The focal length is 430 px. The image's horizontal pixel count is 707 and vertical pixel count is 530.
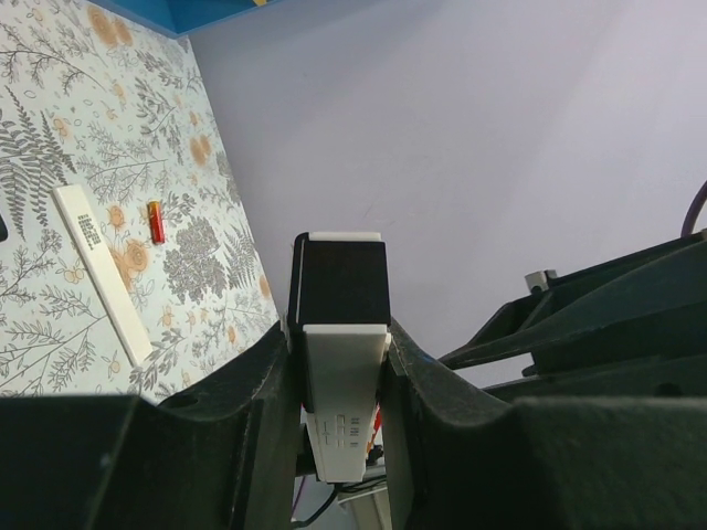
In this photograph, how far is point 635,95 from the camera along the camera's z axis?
0.667m

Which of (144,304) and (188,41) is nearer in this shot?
(144,304)

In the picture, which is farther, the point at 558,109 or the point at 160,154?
the point at 558,109

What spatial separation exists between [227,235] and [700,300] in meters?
0.549

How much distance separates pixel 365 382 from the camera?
11.4 cm

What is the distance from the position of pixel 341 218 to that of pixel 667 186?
1.758ft

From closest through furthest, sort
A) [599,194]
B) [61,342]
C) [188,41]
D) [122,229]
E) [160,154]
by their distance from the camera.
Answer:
[61,342] → [122,229] → [160,154] → [188,41] → [599,194]

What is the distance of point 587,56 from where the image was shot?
0.660 metres

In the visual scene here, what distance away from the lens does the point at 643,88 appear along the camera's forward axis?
0.664 metres

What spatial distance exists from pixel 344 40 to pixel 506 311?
1.990 feet

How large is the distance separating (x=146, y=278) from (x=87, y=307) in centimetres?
8.4

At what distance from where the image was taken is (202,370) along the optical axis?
46.0cm

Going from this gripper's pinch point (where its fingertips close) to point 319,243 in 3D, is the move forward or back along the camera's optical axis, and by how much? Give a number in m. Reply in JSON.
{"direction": "back", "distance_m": 0.043}

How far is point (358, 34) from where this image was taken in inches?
26.61

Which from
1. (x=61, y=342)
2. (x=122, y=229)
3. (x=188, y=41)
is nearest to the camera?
(x=61, y=342)

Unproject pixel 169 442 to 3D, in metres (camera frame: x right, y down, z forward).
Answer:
(-0.017, 0.017, 0.041)

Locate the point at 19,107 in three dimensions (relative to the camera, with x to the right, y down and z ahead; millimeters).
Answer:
(-231, -114, 303)

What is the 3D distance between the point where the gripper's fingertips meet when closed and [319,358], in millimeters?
47

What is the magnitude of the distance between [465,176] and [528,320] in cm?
56.5

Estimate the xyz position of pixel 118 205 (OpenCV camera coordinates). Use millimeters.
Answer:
(-203, -57, 386)

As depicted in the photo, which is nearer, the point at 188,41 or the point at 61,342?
the point at 61,342

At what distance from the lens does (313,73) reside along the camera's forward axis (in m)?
0.695

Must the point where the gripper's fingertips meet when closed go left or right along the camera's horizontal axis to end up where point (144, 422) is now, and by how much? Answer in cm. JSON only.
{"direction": "left", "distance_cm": 1.6}

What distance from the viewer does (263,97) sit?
71.0 centimetres

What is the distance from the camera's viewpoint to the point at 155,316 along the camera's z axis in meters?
0.400

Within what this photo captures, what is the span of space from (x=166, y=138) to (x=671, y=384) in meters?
0.520

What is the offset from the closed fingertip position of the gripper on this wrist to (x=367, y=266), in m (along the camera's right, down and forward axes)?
(0.007, -0.019, -0.047)
